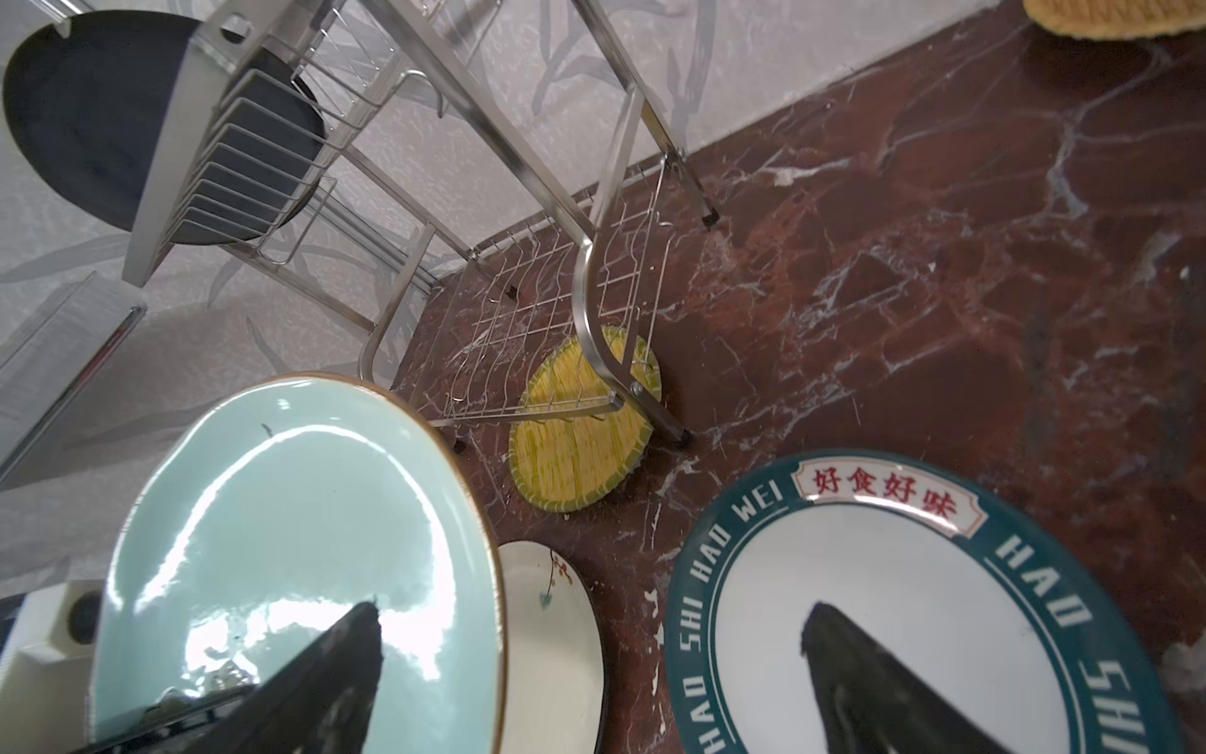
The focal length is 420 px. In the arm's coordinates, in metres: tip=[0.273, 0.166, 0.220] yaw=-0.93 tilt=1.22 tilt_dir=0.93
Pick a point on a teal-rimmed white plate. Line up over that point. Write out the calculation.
Teal-rimmed white plate: pixel (856, 529)
Spot straight below the gripper: (824, 682)
Offset right in the picture ≈ 0.041 m
Offset up in the picture ≈ 0.065 m
Picture right, in the arm's axes = (cos(yaw), sin(yaw)) = (cos(-0.93), sin(-0.93)) = (0.598, -0.802)
Picture up, in the arm's axes = (-sin(yaw), cos(yaw)) = (0.802, 0.598)
Move = offset right × picture right + offset up × picture up = 0.041 × (0.598, -0.802) + 0.065 × (0.802, 0.598) = (0.077, 0.006) m
Target = tip + move = (0.273, 0.166) + (0.077, 0.006) = (0.350, 0.172) m
Length of the move = √(0.077² + 0.006²) = 0.077 m
Lined up before moving (within 0.02 m)? 0.077 ≥ 0.02, so no
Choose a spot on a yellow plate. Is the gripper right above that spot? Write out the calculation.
Yellow plate: pixel (571, 459)
Spot straight below the gripper: (824, 682)
Offset right in the picture ≈ -0.164 m
Offset up in the picture ≈ 0.170 m
Picture right, in the arm's axes = (cos(yaw), sin(yaw)) = (cos(-0.93), sin(-0.93)) = (0.598, -0.802)
Picture up, in the arm's axes = (-sin(yaw), cos(yaw)) = (0.802, 0.598)
Move = offset right × picture right + offset up × picture up = -0.164 × (0.598, -0.802) + 0.170 × (0.802, 0.598) = (0.038, 0.233) m
Target = tip + move = (0.273, 0.166) + (0.038, 0.233) = (0.311, 0.399) m
Length of the move = √(0.038² + 0.233²) = 0.236 m
Lined up (within 0.02 m)? 0.236 ≥ 0.02, so no
